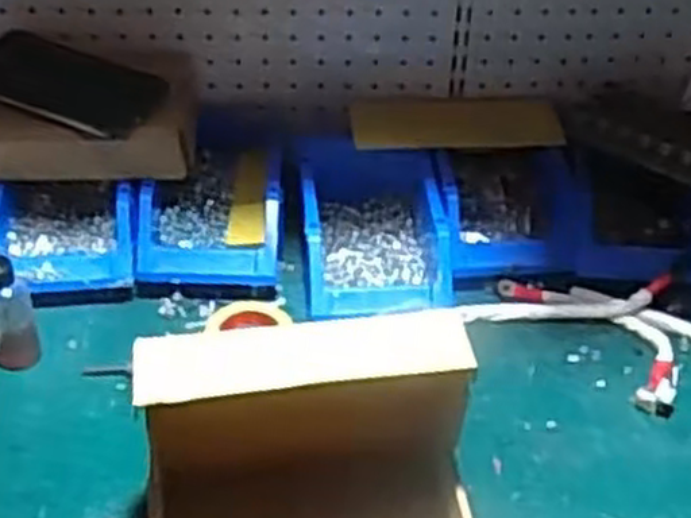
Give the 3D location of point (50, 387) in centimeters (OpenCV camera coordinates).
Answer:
(-22.5, 9.8, 81.0)

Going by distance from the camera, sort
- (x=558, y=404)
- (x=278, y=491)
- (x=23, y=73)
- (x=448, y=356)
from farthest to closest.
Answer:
(x=23, y=73) > (x=558, y=404) > (x=278, y=491) > (x=448, y=356)

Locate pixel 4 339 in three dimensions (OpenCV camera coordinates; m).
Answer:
(-0.260, 0.061, 0.810)

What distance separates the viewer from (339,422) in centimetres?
70.4

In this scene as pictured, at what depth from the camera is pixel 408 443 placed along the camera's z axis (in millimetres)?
705

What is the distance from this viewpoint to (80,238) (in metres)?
0.898

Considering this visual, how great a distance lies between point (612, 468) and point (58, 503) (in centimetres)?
38.9

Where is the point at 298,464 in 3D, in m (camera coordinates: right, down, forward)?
(-0.031, 0.138, 0.708)

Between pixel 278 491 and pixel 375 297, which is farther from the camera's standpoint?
pixel 375 297

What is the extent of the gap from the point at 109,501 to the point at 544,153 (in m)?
0.476

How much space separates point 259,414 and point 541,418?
22.5 centimetres

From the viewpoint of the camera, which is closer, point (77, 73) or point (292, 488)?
point (292, 488)

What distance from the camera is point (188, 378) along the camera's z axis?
607mm

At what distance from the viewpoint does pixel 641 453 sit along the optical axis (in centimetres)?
76.2

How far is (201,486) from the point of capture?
27.58 inches

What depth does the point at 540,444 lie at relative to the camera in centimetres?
77.3

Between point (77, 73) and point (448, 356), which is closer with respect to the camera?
point (448, 356)

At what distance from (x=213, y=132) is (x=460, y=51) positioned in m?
0.240

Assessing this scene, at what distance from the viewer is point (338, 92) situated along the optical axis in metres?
0.966

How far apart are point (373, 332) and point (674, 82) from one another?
19.09 inches

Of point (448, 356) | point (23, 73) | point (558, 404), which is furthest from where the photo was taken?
point (23, 73)

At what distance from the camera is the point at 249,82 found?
37.70 inches

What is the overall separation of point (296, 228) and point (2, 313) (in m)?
0.238
